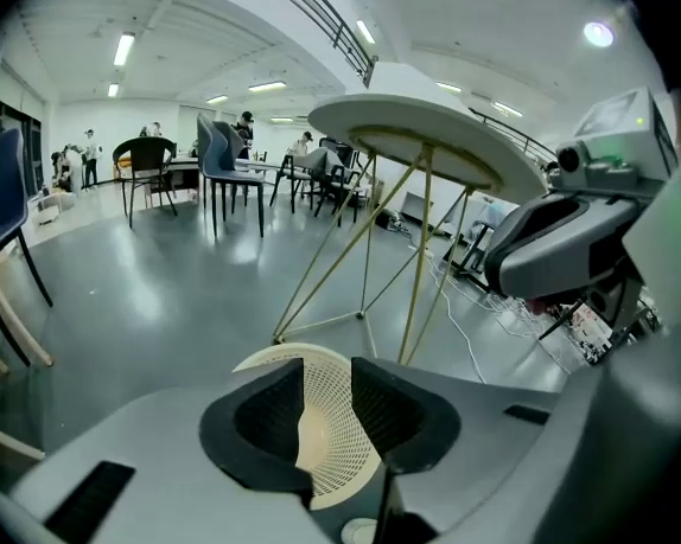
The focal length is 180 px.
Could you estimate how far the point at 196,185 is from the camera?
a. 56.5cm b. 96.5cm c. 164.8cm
c
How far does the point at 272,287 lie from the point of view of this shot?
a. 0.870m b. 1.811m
a
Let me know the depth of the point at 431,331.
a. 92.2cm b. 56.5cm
a
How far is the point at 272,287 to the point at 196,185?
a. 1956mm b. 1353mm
a
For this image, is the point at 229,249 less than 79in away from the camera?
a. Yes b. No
a
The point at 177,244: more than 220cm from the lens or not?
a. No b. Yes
a
